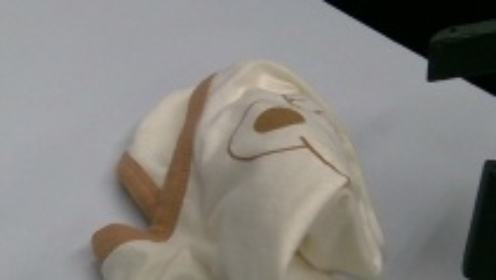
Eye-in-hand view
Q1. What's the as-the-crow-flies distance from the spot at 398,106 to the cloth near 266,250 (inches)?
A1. That's roughly 11.3 in.

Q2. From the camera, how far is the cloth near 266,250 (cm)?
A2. Roughly 14.2 cm.

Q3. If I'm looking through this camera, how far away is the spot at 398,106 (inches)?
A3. The spot at 398,106 sits about 15.9 in away.

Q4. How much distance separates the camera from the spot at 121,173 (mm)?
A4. It's roughly 239 mm from the lens.

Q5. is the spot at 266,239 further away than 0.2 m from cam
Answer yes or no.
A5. No.

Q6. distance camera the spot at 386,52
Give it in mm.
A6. It's 474 mm away.

